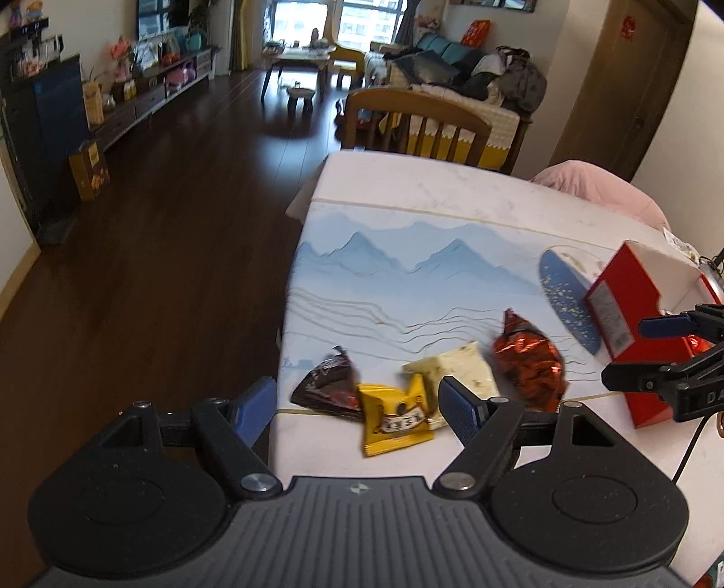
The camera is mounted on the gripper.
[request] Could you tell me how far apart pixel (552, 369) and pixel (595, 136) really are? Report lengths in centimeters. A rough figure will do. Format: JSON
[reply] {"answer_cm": 261}
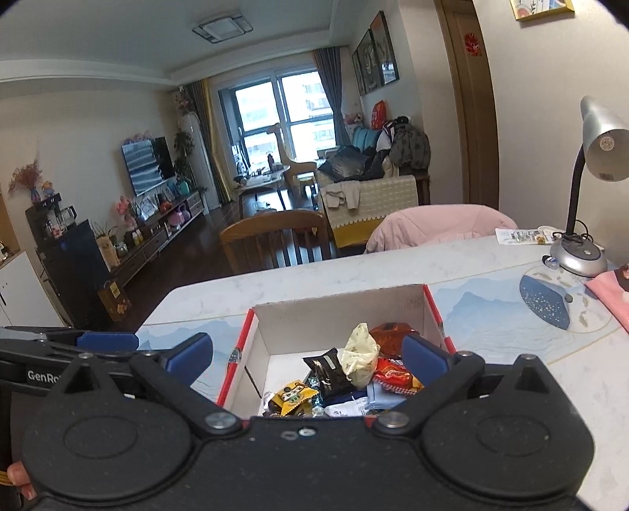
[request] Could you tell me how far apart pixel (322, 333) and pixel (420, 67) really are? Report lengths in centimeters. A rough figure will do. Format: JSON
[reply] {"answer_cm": 212}
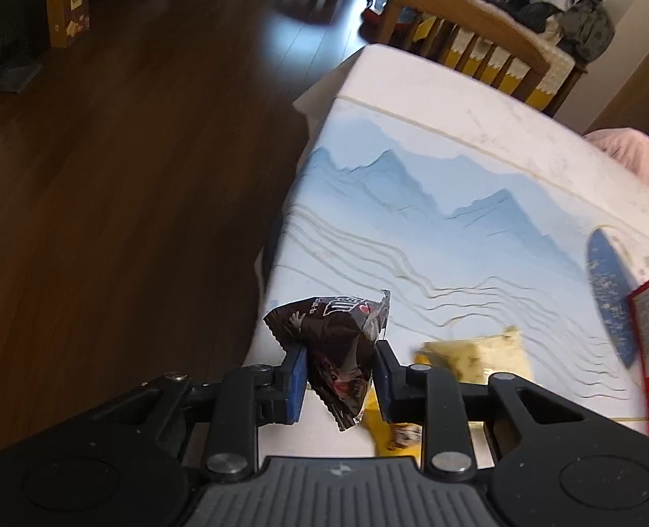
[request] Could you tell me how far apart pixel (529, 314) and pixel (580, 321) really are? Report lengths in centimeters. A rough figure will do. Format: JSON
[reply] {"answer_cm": 7}
